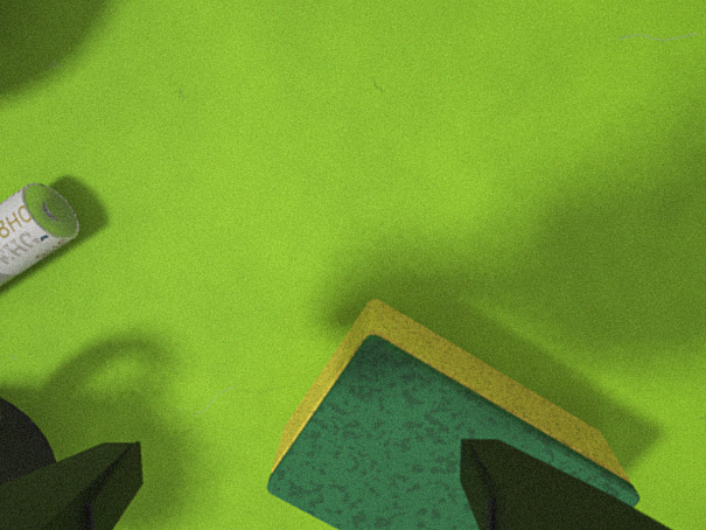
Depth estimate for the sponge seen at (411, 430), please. around 16.5 centimeters
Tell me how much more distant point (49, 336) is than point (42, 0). around 3.6 centimeters
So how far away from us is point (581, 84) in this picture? around 16.4 centimeters
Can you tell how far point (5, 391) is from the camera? around 21.0 centimeters
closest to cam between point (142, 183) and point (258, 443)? point (142, 183)
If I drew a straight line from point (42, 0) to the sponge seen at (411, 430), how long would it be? around 17.1 centimeters
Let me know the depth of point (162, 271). around 19.1 centimeters
